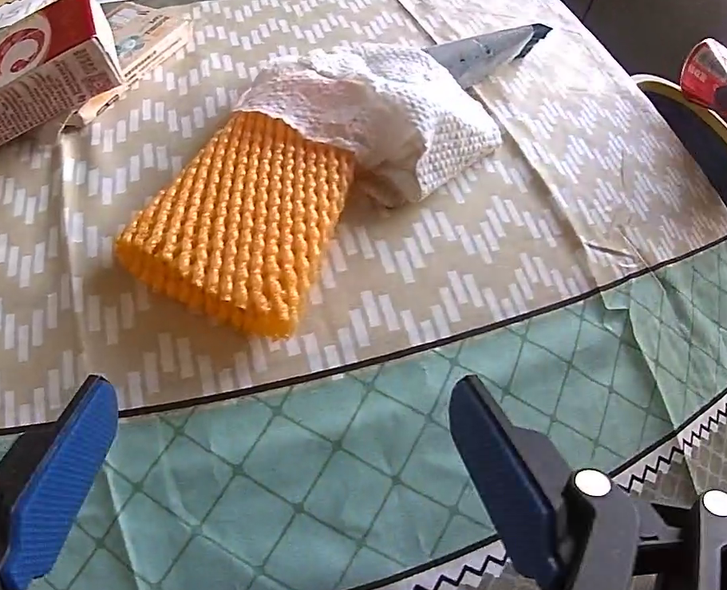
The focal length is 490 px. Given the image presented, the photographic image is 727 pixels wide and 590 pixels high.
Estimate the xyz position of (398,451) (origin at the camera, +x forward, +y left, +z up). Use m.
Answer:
(0.178, -0.014, -0.059)

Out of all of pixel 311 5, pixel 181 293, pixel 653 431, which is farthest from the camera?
pixel 311 5

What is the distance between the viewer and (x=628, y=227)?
10.13 inches

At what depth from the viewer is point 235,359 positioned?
18.3 cm

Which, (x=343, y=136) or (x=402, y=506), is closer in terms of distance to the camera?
(x=402, y=506)

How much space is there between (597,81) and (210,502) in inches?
14.80

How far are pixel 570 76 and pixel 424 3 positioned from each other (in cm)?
12.4

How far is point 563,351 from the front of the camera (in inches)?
8.30

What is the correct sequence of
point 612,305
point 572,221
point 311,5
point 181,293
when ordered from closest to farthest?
point 181,293, point 612,305, point 572,221, point 311,5

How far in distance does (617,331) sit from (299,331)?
0.155 meters

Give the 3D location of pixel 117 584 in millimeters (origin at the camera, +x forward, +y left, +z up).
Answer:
(135, 80, -105)

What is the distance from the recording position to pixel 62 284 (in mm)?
180

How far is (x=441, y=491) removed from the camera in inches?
6.89

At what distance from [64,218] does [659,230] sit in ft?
1.079

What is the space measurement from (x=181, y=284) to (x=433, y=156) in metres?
0.127

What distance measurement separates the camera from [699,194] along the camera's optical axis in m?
0.292

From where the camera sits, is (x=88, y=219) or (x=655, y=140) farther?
(x=655, y=140)

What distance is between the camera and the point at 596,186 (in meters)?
0.268

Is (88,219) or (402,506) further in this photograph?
(88,219)

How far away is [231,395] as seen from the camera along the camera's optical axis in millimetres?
176

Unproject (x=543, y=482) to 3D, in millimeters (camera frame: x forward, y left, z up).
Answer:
(82, -34, -35)

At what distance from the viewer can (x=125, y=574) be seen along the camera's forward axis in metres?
0.137

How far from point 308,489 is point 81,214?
15.5 centimetres
